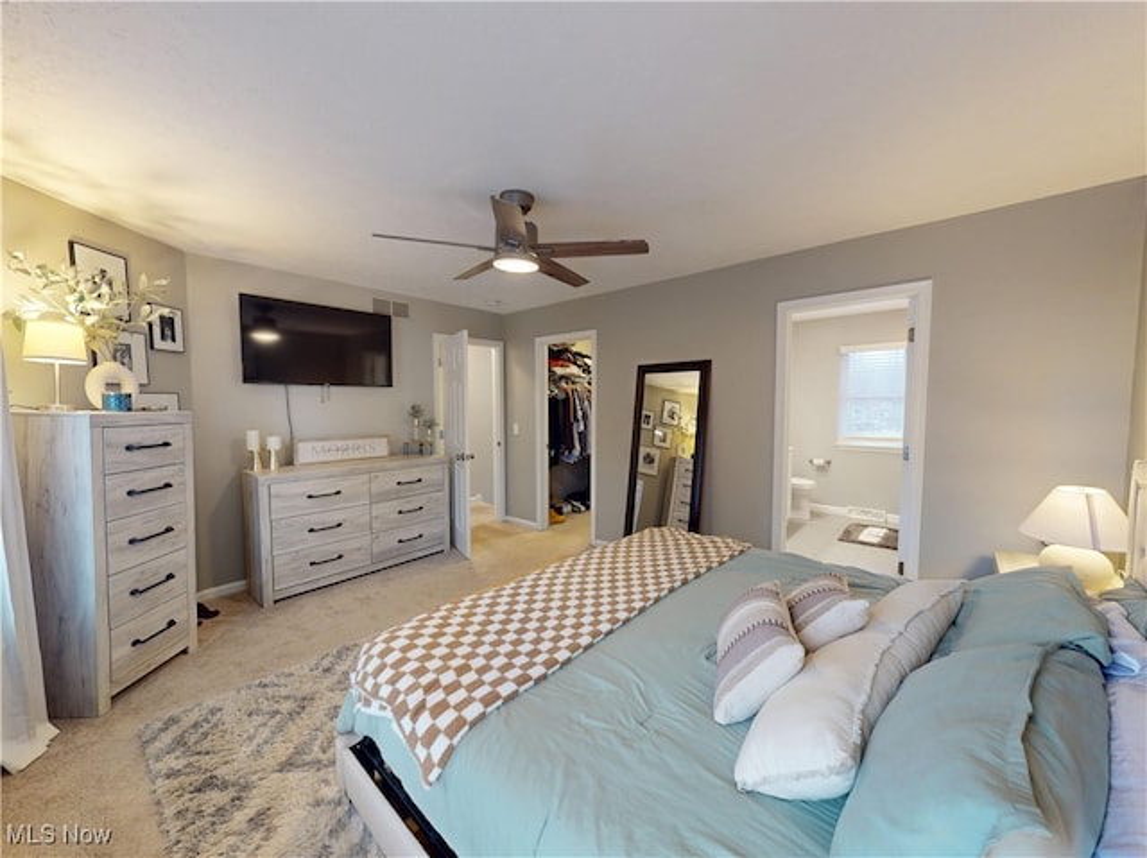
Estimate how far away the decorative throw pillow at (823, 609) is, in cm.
123.6
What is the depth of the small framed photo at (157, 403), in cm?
284.2
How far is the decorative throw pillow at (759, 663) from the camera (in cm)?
108.4
